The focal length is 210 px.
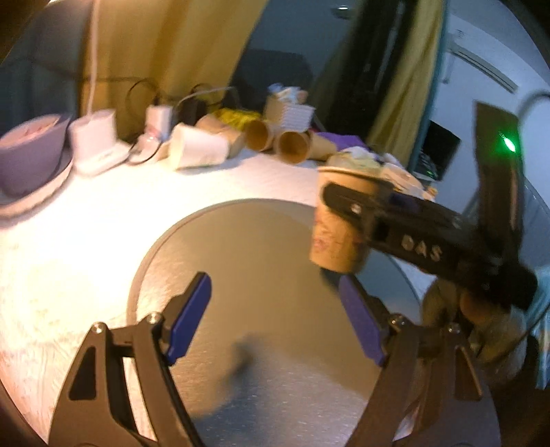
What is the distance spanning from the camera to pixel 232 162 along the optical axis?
0.374m

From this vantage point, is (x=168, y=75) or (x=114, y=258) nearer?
(x=114, y=258)

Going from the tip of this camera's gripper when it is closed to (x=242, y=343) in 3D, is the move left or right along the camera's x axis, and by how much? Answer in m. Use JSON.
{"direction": "left", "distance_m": 0.023}

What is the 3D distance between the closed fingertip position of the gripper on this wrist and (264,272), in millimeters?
67

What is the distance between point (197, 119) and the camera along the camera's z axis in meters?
0.364

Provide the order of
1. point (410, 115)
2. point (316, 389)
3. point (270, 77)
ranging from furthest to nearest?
point (410, 115) > point (270, 77) > point (316, 389)

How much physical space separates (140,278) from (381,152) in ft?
4.025

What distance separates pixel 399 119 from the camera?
2.972 feet

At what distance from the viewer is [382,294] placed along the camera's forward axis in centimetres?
21.1

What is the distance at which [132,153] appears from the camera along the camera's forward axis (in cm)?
30.4

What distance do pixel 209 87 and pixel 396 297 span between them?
50.2 centimetres

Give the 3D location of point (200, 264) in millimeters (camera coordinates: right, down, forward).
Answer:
(-67, 38, 182)

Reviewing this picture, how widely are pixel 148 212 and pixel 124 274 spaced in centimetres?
9.0

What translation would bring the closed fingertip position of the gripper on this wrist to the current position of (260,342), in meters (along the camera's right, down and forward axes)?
(-0.010, 0.056, 0.011)

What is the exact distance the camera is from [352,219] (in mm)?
143

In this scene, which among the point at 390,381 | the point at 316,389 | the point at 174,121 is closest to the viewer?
the point at 390,381

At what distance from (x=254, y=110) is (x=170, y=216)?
21.34 inches

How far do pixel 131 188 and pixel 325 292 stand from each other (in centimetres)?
27.3

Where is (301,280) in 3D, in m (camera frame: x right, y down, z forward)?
(0.028, 0.057, 0.201)

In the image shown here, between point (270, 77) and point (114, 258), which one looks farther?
point (270, 77)

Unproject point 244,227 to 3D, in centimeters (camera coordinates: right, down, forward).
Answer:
(-3.3, 0.6, 23.9)

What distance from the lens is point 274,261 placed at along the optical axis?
0.212m

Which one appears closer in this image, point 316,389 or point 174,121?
point 316,389

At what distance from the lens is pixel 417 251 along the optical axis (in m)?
0.087

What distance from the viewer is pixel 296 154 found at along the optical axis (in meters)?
0.442

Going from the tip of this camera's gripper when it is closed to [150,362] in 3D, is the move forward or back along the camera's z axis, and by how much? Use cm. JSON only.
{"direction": "back", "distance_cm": 8.1}
